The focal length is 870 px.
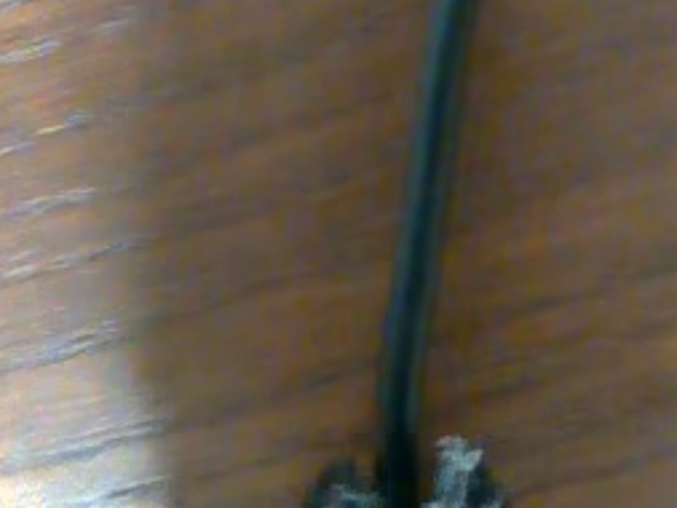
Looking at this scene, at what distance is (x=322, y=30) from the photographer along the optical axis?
0.093 meters

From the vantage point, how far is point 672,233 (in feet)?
0.306

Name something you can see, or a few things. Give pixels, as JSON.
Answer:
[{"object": "thin black cable", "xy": [434, 124]}]

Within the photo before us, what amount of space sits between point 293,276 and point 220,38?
0.090ft

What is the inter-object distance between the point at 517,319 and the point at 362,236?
0.77 inches

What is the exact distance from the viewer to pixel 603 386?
97 mm

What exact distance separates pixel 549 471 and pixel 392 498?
0.060 ft

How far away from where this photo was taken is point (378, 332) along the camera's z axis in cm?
9.8

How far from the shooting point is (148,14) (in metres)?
0.095

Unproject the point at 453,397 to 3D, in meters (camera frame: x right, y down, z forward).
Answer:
(0.013, 0.016, 0.099)

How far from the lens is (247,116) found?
9.6 cm

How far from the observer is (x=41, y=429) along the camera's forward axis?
10.4 cm

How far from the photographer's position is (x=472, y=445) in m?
0.099

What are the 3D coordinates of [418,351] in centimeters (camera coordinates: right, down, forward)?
(0.9, 1.1, 9.8)
